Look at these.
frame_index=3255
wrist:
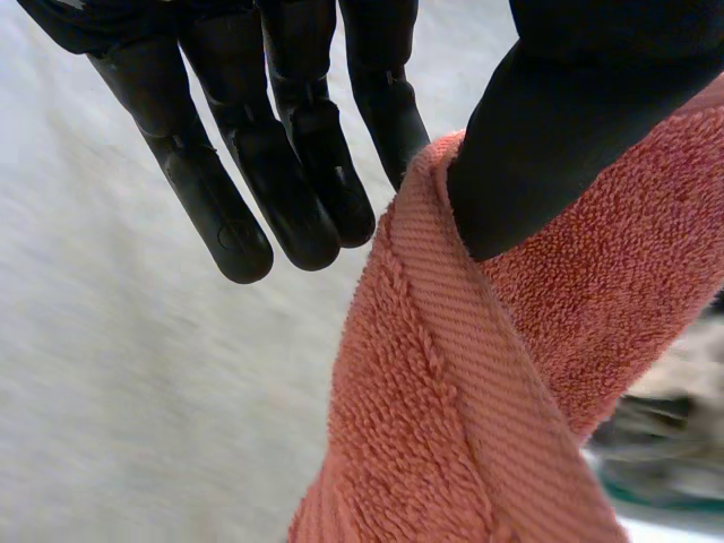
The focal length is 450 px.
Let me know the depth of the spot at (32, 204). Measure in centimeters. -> 53.9
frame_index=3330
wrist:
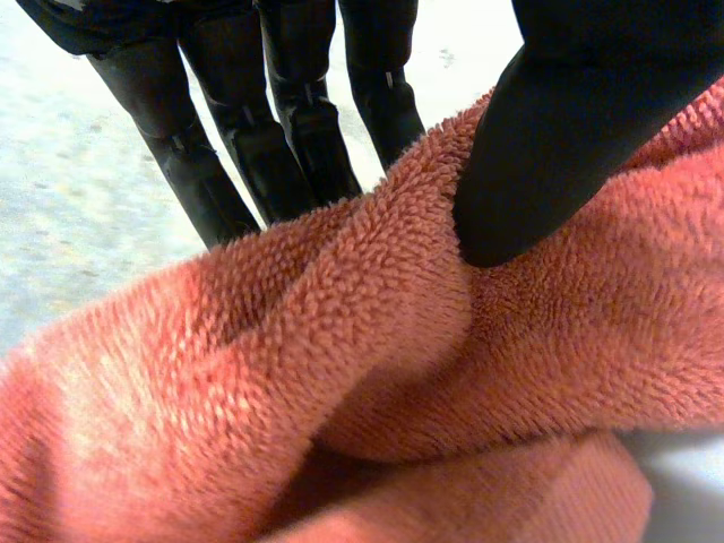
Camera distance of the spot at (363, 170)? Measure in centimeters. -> 53.5
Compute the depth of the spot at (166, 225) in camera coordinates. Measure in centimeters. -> 44.4
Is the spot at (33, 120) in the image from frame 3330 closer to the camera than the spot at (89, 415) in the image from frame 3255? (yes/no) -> Yes
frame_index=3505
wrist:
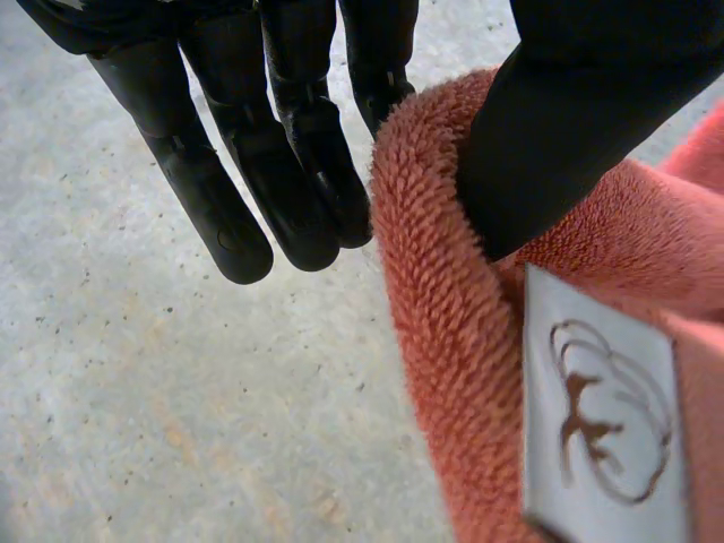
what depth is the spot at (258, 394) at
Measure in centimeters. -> 56.4
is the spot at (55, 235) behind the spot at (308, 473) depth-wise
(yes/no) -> Yes
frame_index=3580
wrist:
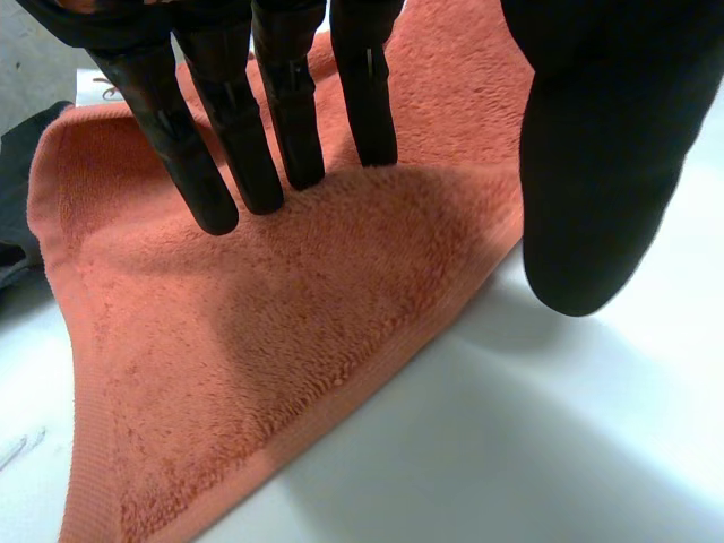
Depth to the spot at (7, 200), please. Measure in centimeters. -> 42.3
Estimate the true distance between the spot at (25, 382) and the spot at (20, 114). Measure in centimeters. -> 53.9
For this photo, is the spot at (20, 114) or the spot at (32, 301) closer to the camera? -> spot at (32, 301)
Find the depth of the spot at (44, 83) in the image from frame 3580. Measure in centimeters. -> 57.7
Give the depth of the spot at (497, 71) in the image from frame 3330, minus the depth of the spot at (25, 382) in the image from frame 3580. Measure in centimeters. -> 41.6
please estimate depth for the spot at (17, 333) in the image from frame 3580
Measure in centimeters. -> 23.7
